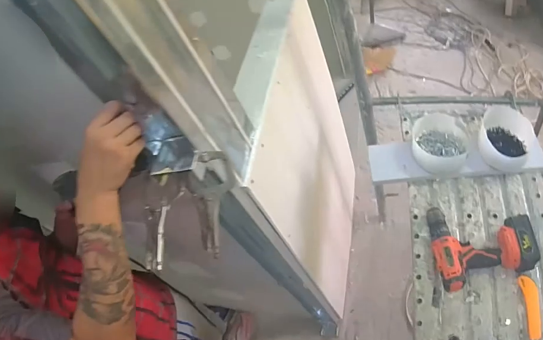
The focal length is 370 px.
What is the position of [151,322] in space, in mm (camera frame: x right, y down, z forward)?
(-275, 331, 733)

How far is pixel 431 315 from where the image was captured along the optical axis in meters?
0.679

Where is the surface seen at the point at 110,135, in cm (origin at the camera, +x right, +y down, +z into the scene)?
(-19.9, -5.1, 42.5)

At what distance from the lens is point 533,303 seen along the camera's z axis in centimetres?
58.7

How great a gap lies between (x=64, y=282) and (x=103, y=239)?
0.309m

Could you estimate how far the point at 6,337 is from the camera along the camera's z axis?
1.306ft

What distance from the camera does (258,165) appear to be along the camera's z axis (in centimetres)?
69.6

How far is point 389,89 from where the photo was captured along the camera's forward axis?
204.6cm

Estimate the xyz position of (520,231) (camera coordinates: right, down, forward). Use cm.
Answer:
(52.8, 10.1, 63.4)

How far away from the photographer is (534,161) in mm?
750

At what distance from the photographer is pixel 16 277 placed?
522 millimetres

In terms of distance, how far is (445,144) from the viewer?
84.7cm

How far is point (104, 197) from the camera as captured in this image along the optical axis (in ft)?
1.460
